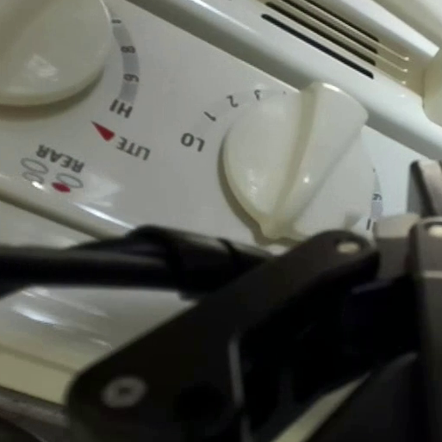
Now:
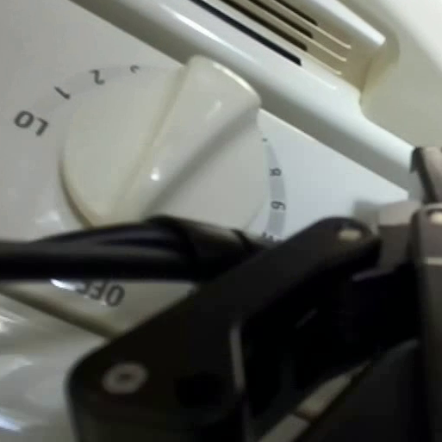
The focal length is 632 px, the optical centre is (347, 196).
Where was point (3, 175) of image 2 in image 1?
[183, 185]
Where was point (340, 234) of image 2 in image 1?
on the gripper
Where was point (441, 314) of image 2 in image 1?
on the gripper
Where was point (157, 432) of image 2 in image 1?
on the gripper
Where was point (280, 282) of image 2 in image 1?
on the gripper
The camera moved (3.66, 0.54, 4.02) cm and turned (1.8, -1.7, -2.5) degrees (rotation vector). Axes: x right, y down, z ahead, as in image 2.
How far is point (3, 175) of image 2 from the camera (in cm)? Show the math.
Same point in image 1: (183, 185)
Lens distortion: small
Without the rotation = (183, 185) rotated by (-1.8, 1.7, 2.5) degrees = (203, 198)
Disparity in x = 203 − 3 = 200 px
Pixels from centre = 203 − 347 = -144 px
Depth = (focal length × move right − pixels from centre × move ahead) / disparity = (632 × 3.66 − (-144) × 4.02) / 200 = (2313.12 − (-578.88)) / 200 = 2892 / 200 = 14.5 cm
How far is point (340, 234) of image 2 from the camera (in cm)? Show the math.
Same point in image 1: it moves with the camera, so can't triangulate
Estimated depth ≈ 12.1 cm
